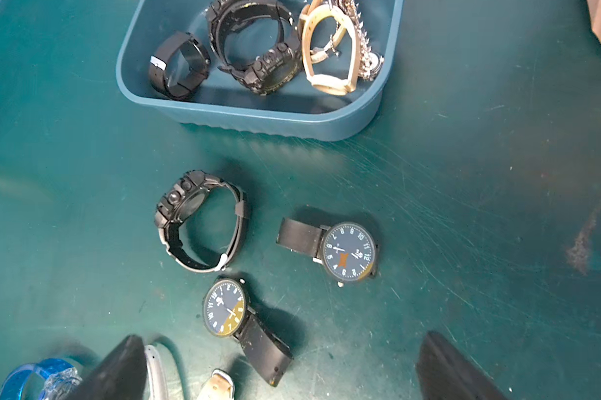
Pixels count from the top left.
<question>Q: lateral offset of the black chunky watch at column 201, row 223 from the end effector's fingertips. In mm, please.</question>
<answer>left: 67 mm</answer>
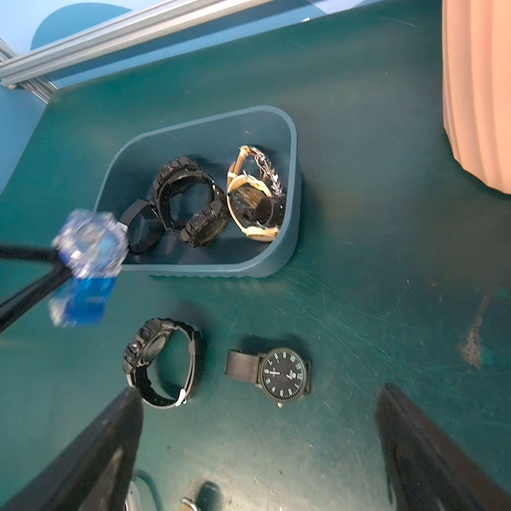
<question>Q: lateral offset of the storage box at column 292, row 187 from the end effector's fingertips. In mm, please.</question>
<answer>right: 33 mm</answer>
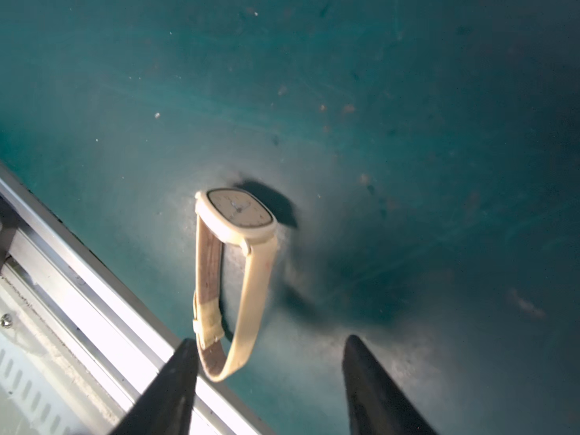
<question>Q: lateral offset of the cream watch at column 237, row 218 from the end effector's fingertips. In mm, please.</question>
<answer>left: 12 mm</answer>
